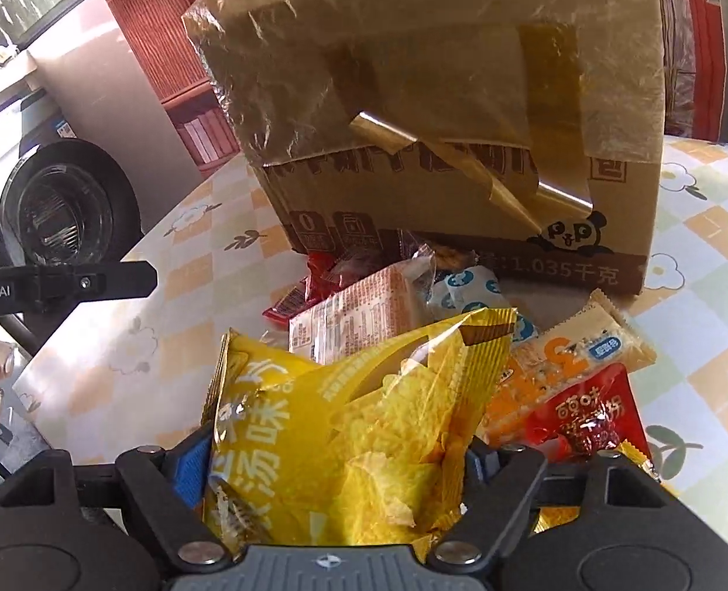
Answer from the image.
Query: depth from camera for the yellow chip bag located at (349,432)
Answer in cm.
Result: 9.9 cm.
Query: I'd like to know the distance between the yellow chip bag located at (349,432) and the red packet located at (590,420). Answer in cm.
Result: 12.8 cm.
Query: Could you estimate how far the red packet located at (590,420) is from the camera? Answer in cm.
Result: 17.0 cm.
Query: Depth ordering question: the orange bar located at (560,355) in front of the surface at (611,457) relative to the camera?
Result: Nope.
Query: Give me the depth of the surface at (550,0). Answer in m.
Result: 0.150 m.
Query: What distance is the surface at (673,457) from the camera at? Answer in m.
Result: 0.169 m.
